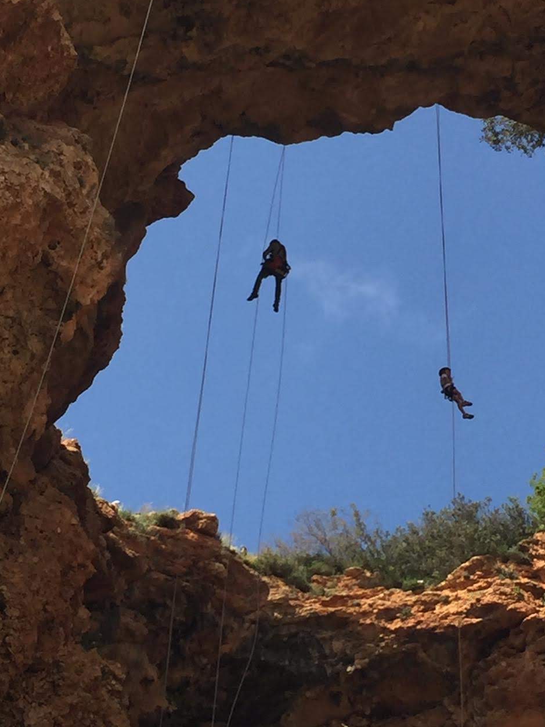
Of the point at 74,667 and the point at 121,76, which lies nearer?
the point at 74,667

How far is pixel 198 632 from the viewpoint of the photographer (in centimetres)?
1305

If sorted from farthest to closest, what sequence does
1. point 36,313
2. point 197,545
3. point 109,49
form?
1. point 197,545
2. point 109,49
3. point 36,313

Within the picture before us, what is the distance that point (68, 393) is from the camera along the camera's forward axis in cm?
1274

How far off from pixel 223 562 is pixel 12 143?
7.63 meters

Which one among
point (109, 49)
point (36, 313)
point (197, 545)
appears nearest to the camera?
point (36, 313)

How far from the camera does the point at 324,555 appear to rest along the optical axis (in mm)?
17623

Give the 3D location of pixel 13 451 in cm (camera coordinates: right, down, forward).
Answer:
(-264, 90, 922)

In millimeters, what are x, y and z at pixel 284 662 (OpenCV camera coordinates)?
(173, 4477, 13325)

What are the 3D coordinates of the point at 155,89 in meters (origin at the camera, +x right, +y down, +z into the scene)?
(-1.63, -3.82, 12.84)

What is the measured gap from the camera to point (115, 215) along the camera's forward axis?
13.5m

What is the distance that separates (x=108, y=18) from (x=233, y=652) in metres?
8.99

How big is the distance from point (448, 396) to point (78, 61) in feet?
30.7

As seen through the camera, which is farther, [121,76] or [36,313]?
[121,76]

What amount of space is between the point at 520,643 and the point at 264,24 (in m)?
9.30

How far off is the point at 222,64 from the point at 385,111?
2647mm

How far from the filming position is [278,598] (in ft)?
47.5

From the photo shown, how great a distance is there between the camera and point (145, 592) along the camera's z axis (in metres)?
12.9

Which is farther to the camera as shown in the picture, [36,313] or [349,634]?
[349,634]

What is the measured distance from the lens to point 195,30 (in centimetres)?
1247

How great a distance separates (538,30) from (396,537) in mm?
9860

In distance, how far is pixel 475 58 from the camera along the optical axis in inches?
531

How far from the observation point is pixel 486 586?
550 inches
